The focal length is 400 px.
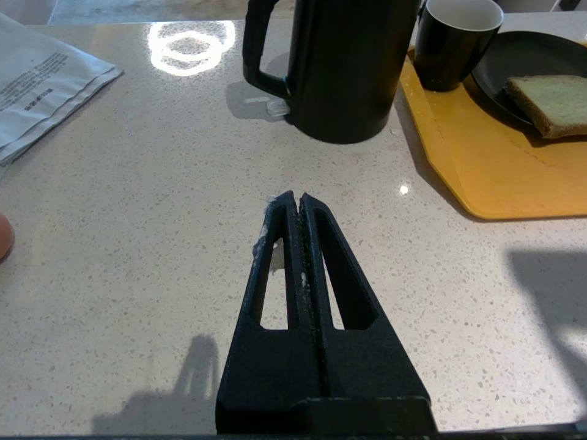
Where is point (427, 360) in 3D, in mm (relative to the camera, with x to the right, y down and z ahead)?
(119, 125, 362)

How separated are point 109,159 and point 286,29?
14.10 inches

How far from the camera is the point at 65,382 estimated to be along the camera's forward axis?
0.33 metres

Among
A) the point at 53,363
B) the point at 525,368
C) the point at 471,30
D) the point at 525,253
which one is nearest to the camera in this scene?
the point at 53,363

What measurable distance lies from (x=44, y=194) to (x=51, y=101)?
15.4cm

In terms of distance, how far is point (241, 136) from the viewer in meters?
0.50

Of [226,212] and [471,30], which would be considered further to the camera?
[471,30]

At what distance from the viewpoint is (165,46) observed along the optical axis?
0.60 m

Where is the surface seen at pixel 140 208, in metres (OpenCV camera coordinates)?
(-0.172, -0.014, 0.428)

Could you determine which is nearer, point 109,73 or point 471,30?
point 471,30

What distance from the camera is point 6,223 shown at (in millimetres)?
383

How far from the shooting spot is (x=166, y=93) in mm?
536

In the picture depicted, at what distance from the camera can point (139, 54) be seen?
0.58 m

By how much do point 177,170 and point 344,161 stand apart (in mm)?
202

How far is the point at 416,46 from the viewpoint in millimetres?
544

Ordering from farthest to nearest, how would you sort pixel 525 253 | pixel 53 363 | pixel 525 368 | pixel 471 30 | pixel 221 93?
1. pixel 221 93
2. pixel 471 30
3. pixel 525 253
4. pixel 525 368
5. pixel 53 363

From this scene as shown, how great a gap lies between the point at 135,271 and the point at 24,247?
0.415 feet

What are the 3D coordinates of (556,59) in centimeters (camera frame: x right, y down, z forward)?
(37.1, -22.8, 59.3)

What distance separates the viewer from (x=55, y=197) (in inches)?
16.86

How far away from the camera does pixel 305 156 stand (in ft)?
1.60

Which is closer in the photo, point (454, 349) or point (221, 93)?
point (454, 349)

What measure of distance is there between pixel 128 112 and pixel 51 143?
105 millimetres

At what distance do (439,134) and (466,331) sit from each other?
0.760 feet
